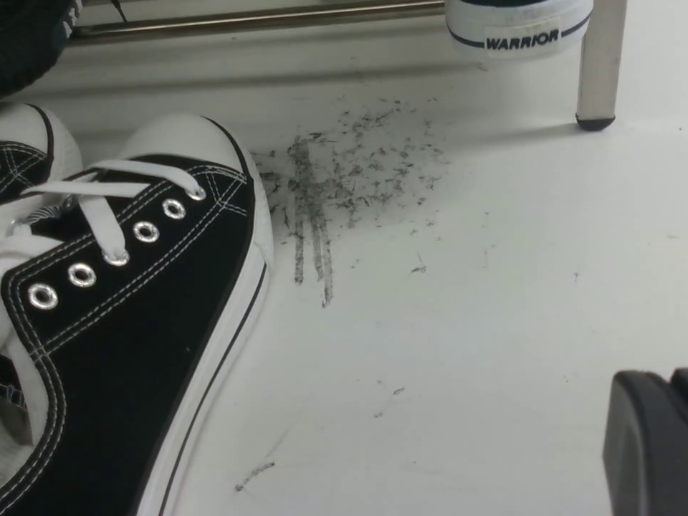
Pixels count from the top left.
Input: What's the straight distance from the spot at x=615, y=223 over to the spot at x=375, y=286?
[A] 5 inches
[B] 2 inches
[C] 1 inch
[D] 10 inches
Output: [A] 5 inches
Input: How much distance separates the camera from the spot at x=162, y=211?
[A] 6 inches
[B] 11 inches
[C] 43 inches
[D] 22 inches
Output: [B] 11 inches
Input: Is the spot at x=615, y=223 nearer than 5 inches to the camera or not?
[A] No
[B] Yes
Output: [A] No
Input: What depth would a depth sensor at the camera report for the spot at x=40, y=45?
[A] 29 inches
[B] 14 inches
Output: [B] 14 inches
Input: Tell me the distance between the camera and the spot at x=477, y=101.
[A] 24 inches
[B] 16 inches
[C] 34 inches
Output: [B] 16 inches
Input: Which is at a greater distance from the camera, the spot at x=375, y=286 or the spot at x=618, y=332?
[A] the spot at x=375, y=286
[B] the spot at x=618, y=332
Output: [A] the spot at x=375, y=286
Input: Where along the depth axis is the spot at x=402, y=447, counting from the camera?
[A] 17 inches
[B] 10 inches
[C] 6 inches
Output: [B] 10 inches
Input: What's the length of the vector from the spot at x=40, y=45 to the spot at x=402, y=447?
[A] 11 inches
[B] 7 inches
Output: [A] 11 inches
